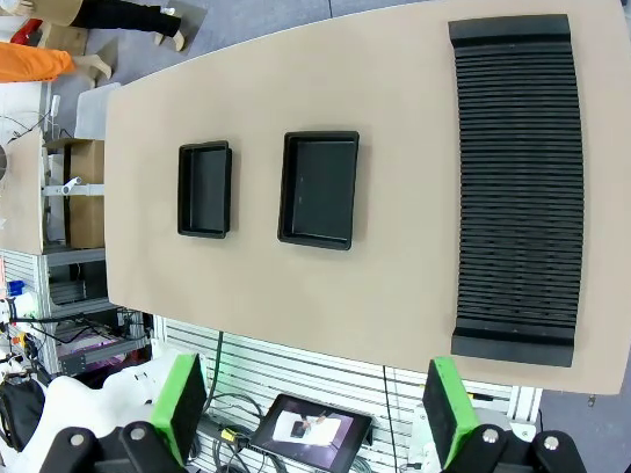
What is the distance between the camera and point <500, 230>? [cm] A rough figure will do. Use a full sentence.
Point <500, 230> lies at roughly 54 centimetres from the camera.
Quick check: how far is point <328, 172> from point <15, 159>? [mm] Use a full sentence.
Point <328, 172> and point <15, 159> sit about 1906 millimetres from each other.
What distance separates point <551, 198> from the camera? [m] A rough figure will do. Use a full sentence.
The estimated depth of point <551, 198> from the camera is 0.50 metres.
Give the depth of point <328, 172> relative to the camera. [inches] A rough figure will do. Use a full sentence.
The z-distance from the camera to point <328, 172> is 27 inches.
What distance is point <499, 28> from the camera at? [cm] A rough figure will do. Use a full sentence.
Relative to the camera, point <499, 28> sits at a depth of 49 centimetres.
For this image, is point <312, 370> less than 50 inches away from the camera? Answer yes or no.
Yes
